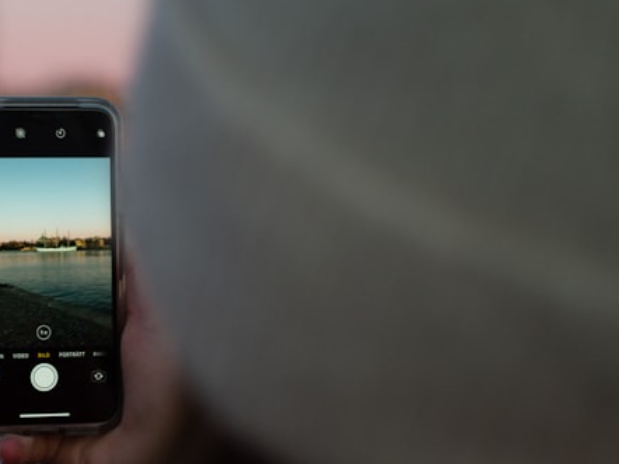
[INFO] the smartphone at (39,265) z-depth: 1.04 metres.
